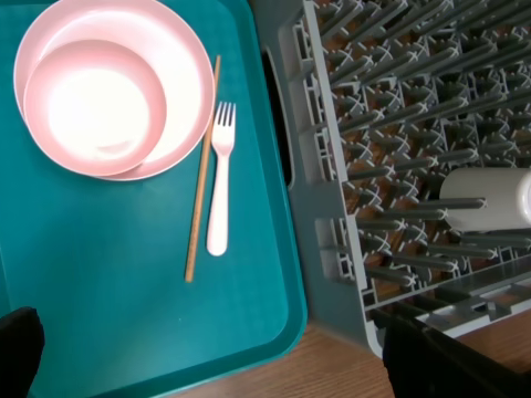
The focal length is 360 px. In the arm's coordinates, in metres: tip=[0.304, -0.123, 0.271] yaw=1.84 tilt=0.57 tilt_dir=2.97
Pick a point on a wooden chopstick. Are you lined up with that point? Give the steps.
Wooden chopstick: pixel (217, 67)
Spot straight below the gripper: (140, 248)
Offset right in the picture ~ 0.077 m
Offset up in the picture ~ 0.192 m
Picture right, in the arm's axes = (cos(yaw), sin(yaw)) = (cos(1.84), sin(1.84)) = (-0.266, 0.964)
Picture up, in the arm's axes = (-sin(yaw), cos(yaw)) = (-0.964, -0.266)
Move = offset right * picture right + offset up * picture up = 0.077 * (-0.266, 0.964) + 0.192 * (-0.964, -0.266) = (-0.206, 0.023) m
Goal = tip + move = (0.304, -0.123) + (-0.206, 0.023) = (0.098, -0.100) m
Distance to move = sqrt((-0.206)**2 + 0.023**2) = 0.207 m
Lined up (within 0.02 m)? 0.207 >= 0.02, so no
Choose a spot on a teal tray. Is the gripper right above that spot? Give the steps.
Teal tray: pixel (82, 237)
Spot straight below the gripper: (140, 248)
Offset right in the picture ~ -0.055 m
Offset up in the picture ~ 0.011 m
Picture right, in the arm's axes = (cos(yaw), sin(yaw)) = (cos(1.84), sin(1.84)) = (-0.266, 0.964)
Picture up, in the arm's axes = (-sin(yaw), cos(yaw)) = (-0.964, -0.266)
Move = offset right * picture right + offset up * picture up = -0.055 * (-0.266, 0.964) + 0.011 * (-0.964, -0.266) = (0.004, -0.056) m
Goal = tip + move = (0.304, -0.123) + (0.004, -0.056) = (0.308, -0.179) m
Distance to move = sqrt(0.004**2 + (-0.056)**2) = 0.056 m
Lined up (within 0.02 m)? 0.056 >= 0.02, so no
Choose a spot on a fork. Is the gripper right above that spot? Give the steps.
Fork: pixel (225, 127)
Spot straight below the gripper: (140, 248)
Offset right in the picture ~ 0.085 m
Offset up in the picture ~ 0.127 m
Picture right, in the arm's axes = (cos(yaw), sin(yaw)) = (cos(1.84), sin(1.84)) = (-0.266, 0.964)
Picture up, in the arm's axes = (-sin(yaw), cos(yaw)) = (-0.964, -0.266)
Move = offset right * picture right + offset up * picture up = 0.085 * (-0.266, 0.964) + 0.127 * (-0.964, -0.266) = (-0.145, 0.048) m
Goal = tip + move = (0.304, -0.123) + (-0.145, 0.048) = (0.159, -0.075) m
Distance to move = sqrt((-0.145)**2 + 0.048**2) = 0.153 m
Lined up (within 0.02 m)? 0.153 >= 0.02, so no
